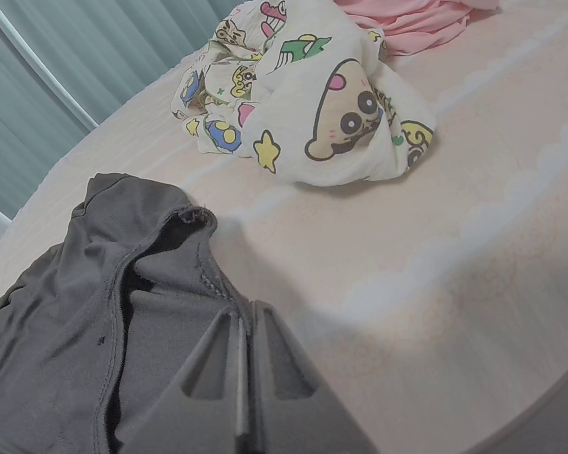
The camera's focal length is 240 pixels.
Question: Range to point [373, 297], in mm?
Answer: around 99 mm

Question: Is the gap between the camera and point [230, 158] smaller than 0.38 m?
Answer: yes

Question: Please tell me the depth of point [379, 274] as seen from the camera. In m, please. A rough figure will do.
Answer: around 0.10 m

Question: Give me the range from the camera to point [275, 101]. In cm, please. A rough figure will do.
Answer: around 12 cm

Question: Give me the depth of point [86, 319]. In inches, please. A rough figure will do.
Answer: around 5 in

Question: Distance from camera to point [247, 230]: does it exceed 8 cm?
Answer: yes

